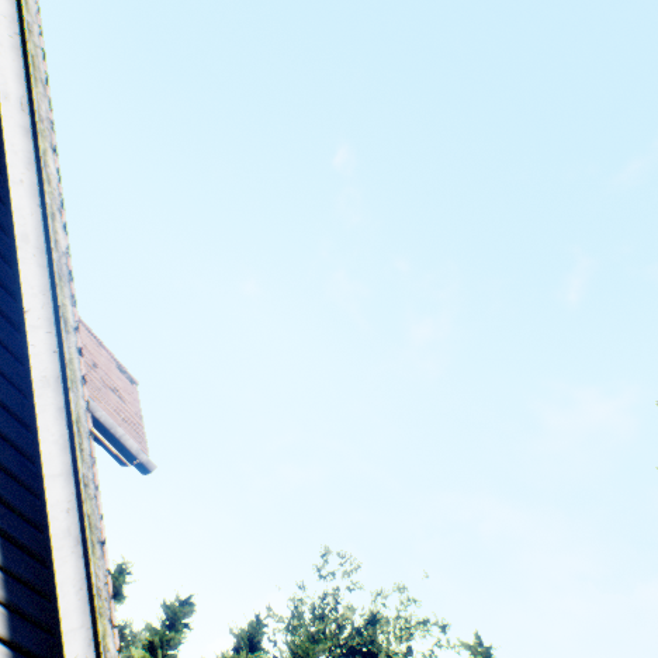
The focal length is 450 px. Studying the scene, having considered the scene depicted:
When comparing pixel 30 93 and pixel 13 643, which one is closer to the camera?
pixel 13 643

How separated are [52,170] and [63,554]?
274cm

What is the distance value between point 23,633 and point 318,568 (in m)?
41.6

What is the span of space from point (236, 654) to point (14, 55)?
36474 millimetres

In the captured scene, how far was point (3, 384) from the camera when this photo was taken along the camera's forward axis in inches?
120

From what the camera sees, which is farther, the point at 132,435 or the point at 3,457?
the point at 132,435

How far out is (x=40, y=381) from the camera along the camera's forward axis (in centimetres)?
289

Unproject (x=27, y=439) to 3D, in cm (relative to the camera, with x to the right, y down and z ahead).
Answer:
(-226, 83, 311)

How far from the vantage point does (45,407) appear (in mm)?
2894

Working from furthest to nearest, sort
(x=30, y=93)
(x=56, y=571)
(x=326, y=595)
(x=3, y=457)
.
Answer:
(x=326, y=595), (x=30, y=93), (x=3, y=457), (x=56, y=571)

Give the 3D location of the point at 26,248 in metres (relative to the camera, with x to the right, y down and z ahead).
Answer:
(-2.15, -0.56, 2.98)

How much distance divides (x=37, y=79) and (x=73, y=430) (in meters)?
2.61

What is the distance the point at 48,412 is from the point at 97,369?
2926 mm

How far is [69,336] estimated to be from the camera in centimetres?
305

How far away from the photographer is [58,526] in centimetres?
282

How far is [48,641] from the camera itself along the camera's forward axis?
117 inches

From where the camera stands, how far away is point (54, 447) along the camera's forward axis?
9.49ft

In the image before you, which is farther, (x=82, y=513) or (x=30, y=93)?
(x=30, y=93)

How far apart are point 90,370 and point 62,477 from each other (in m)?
2.70

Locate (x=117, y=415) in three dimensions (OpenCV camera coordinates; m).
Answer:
(-2.56, 1.05, 5.13)

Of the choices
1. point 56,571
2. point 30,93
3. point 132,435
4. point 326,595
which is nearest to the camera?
point 56,571

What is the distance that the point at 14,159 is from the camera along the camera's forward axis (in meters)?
3.02

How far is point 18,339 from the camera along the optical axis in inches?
126
